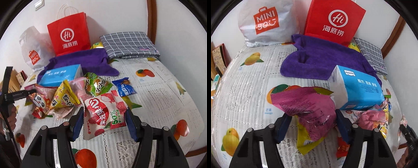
Question: Measure the straight-line distance from the blue packet at pixel (124, 88) to the fruit-print tablecloth at pixel (162, 90).
Answer: Around 13.4 centimetres, point to point.

Question: The yellow packet at pixel (65, 98) — depth?
Answer: Depth: 17.1 centimetres.

Question: What distance separates the red-and-white lychee packet at pixel (104, 115) from the panda-print packet at pixel (39, 102)?
Answer: Roughly 18.2 centimetres.

Question: Range to the folded grey checked cloth at pixel (129, 44)?
Answer: 41.2 centimetres or so.

Question: what is the distance from camera to the red paper bag at pixel (69, 35) minus the distance to the fruit-print tablecloth at pixel (162, 90)
Answer: Something like 12.6 centimetres.

Question: Depth reading at the purple towel at pixel (84, 60)?
Answer: Depth: 38.1 centimetres.

